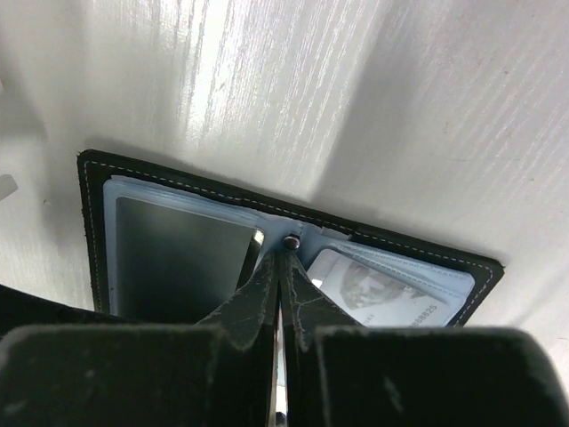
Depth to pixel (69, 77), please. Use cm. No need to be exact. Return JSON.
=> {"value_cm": 12}
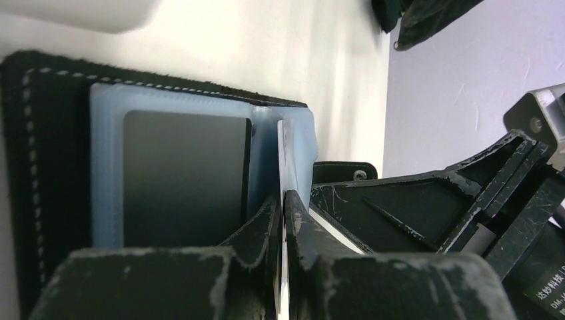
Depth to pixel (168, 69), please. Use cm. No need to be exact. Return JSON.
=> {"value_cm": 9}
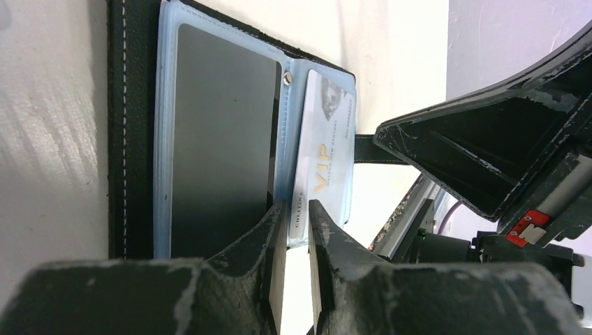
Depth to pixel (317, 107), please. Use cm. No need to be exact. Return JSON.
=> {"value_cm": 16}
